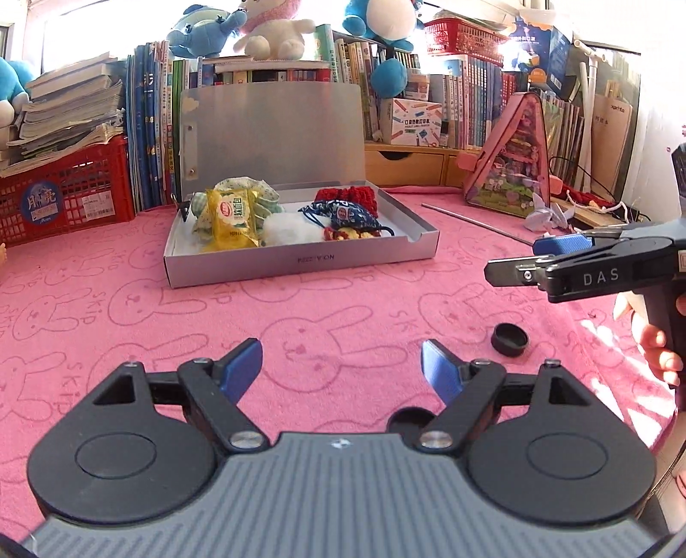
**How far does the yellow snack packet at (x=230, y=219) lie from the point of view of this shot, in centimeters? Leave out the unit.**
31.5

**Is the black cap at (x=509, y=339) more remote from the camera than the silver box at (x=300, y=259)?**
nope

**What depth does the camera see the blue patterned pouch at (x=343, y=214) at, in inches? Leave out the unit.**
14.2

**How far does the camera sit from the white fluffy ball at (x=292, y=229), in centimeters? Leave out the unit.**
33.1

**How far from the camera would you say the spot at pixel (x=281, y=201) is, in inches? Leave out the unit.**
19.9

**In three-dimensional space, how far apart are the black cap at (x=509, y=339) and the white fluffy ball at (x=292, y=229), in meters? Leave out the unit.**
0.236

